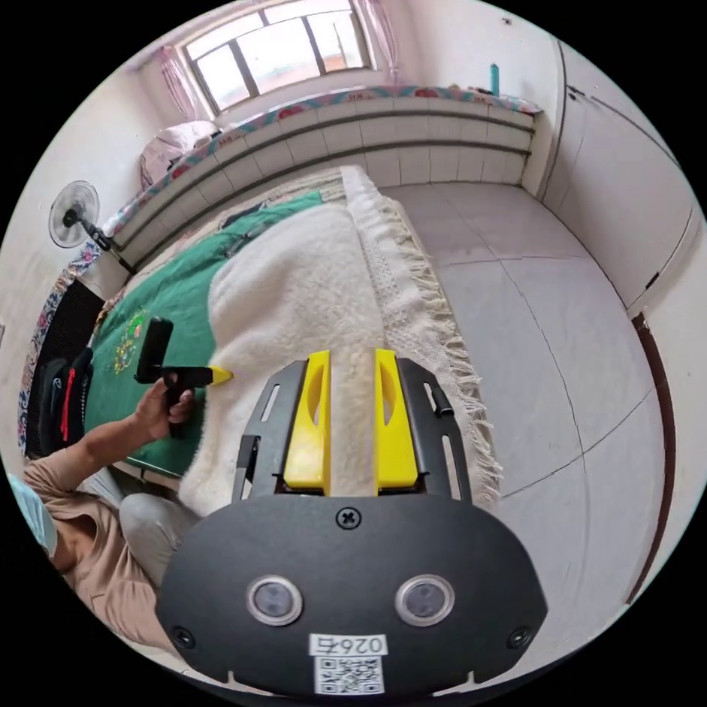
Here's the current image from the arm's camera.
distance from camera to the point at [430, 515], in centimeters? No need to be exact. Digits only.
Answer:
4
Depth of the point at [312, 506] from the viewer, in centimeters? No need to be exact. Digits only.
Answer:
5
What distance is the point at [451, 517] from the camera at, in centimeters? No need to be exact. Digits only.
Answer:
4
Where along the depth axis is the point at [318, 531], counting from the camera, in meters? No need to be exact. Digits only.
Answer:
0.04
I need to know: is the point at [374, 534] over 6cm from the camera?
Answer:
No.
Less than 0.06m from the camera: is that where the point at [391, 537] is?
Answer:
Yes.
